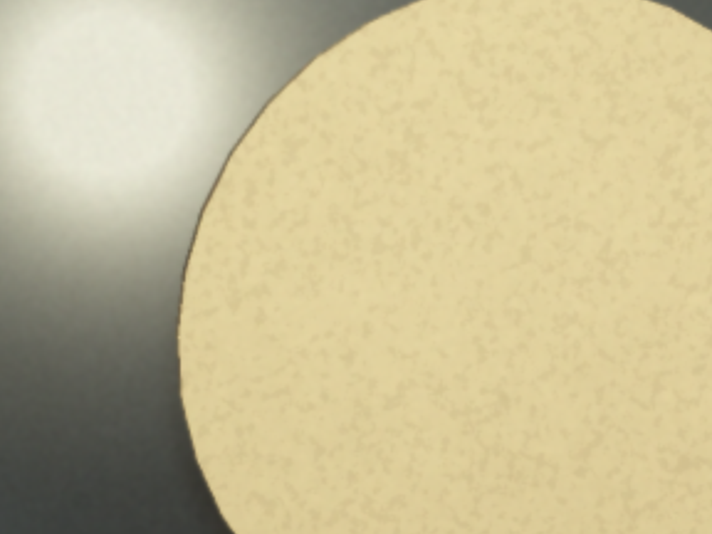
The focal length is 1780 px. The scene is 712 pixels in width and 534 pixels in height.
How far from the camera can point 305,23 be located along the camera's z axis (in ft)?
0.690

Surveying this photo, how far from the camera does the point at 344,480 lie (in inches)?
8.40

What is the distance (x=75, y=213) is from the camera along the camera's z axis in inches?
8.18

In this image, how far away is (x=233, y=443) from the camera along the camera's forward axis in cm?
21.0

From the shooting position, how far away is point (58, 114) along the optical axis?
206 millimetres

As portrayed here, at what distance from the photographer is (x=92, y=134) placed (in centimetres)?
20.7

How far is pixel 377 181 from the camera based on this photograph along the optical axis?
0.688 feet
